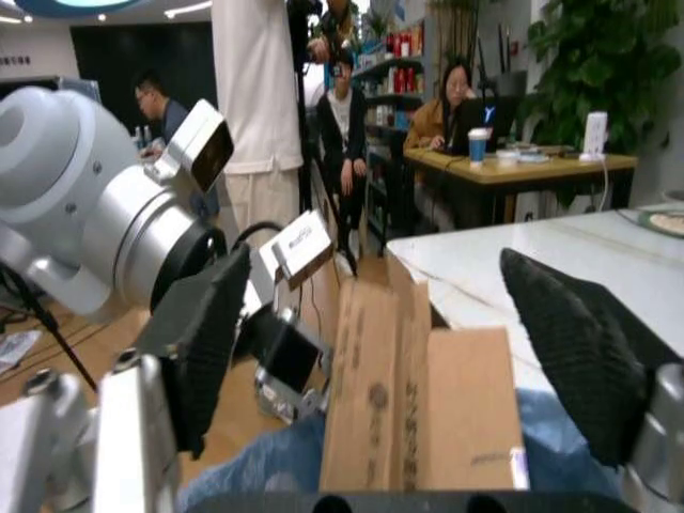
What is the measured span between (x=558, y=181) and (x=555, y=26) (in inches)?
56.76

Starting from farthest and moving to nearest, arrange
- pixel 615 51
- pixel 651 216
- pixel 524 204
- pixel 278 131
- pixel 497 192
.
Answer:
pixel 524 204, pixel 615 51, pixel 497 192, pixel 278 131, pixel 651 216

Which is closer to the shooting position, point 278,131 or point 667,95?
point 278,131

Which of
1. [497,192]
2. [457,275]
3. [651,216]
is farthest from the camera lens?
[497,192]

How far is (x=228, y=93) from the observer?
1.13 meters

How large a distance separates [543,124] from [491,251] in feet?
8.04

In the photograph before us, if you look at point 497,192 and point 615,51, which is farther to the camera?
point 615,51

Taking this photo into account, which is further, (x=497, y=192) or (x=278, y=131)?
(x=497, y=192)

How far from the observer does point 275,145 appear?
118.5 centimetres

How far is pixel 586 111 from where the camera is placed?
2275 mm

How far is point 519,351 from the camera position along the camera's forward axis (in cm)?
41.5

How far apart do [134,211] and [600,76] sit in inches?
107.72

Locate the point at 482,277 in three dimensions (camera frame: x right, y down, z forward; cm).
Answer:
(24.1, 2.7, 58.9)

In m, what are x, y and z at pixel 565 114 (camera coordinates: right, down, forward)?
(1.550, -0.731, 2.371)

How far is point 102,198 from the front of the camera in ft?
0.81

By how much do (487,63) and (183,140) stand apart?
13.122 feet

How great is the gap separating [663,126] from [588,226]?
2.42 m

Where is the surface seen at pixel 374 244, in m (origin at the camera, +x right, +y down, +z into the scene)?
(0.315, -0.087, 3.243)

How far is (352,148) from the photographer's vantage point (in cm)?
272.1

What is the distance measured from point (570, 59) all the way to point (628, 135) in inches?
21.98

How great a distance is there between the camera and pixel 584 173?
1535 mm

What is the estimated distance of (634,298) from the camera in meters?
0.49

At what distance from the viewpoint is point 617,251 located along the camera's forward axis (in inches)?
24.93
